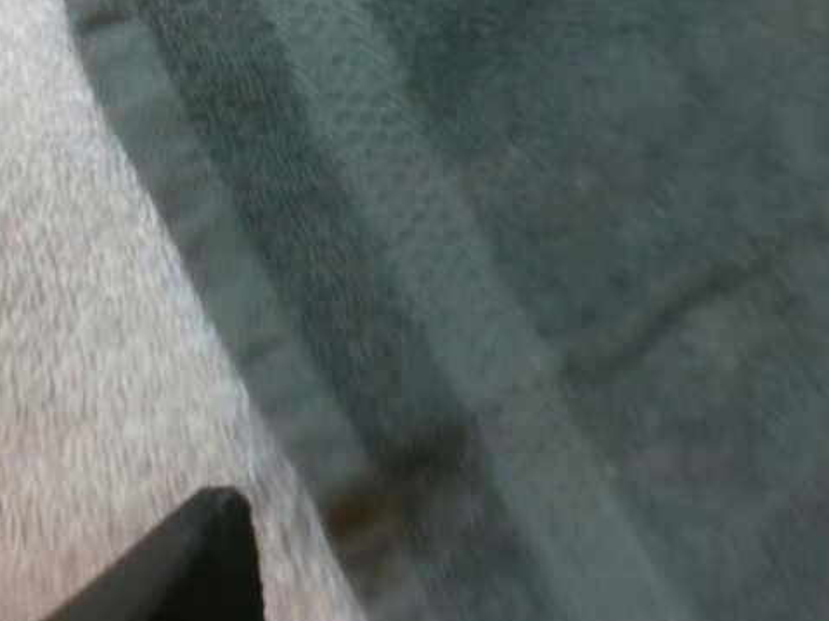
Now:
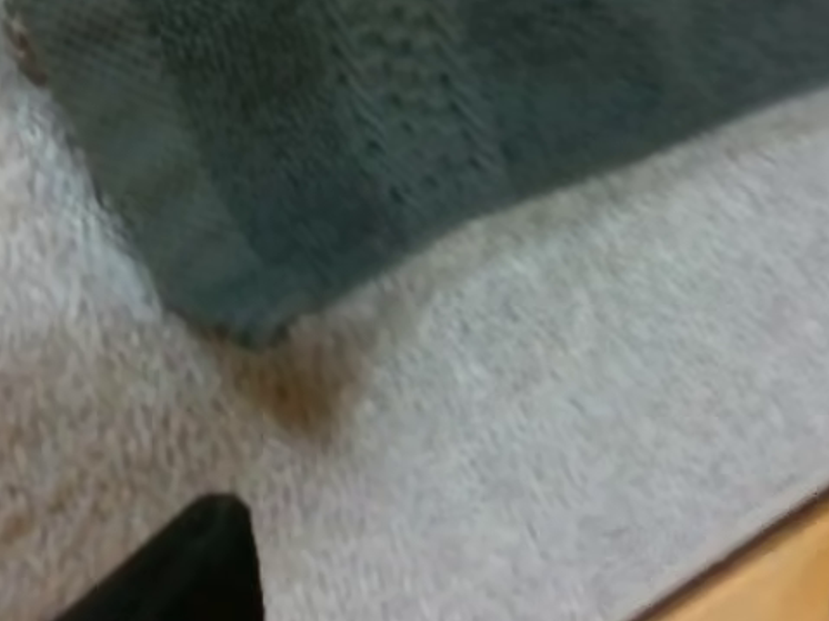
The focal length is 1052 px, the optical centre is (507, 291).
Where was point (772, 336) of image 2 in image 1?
out of view
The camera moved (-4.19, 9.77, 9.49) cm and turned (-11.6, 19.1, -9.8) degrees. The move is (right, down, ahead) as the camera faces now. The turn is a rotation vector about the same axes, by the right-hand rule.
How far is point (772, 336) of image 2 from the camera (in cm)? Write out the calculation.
Match in image 1: out of view, so can't triangulate
Estimated depth ≈ 25.7 cm
